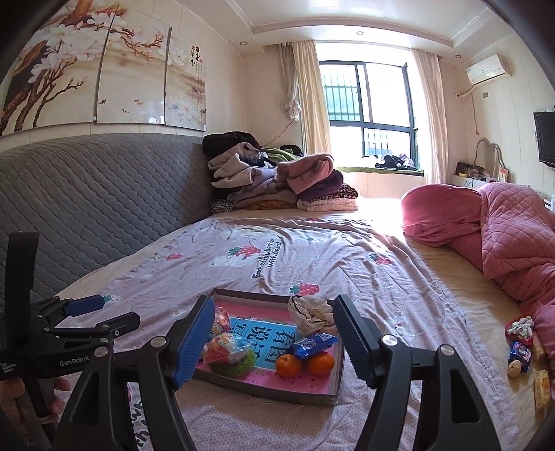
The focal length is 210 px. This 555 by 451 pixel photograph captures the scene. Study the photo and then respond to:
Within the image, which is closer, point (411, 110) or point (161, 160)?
point (161, 160)

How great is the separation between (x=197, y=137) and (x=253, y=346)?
5.589 feet

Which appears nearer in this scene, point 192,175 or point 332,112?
point 192,175

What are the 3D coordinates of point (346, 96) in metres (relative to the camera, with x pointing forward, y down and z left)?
(2.748, -2.401, -1.158)

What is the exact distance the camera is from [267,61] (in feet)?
7.28

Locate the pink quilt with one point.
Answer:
(513,236)

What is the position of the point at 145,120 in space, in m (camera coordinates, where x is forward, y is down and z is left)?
(1.036, -0.805, 0.850)

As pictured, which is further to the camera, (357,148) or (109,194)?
(357,148)

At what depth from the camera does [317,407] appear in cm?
22.6

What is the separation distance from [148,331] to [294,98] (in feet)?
9.44

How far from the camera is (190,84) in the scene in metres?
1.37

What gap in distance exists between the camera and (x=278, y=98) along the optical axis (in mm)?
2399

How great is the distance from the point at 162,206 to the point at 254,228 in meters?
0.53

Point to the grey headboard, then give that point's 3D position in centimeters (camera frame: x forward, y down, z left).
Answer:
(97,187), at (63.4, -22.8, 73.9)

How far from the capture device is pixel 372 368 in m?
0.06

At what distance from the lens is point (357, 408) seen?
0.21 metres

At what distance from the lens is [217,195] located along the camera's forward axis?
58.26 inches

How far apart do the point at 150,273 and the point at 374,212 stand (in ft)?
3.65

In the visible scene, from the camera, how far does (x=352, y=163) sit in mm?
2773
